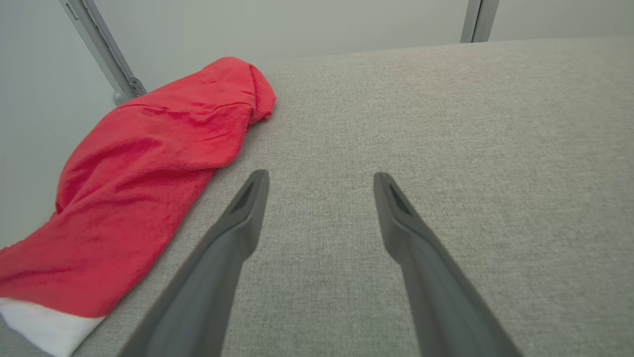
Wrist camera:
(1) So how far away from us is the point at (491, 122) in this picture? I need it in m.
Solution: Approx. 0.214 m
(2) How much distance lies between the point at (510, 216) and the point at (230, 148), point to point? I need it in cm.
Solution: Approx. 19.7 cm
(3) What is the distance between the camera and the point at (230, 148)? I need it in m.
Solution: Approx. 0.209 m
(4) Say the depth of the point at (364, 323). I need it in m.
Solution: Approx. 0.133 m
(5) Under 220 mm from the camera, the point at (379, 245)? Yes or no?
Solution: Yes
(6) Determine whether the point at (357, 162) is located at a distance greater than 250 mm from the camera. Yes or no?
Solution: No
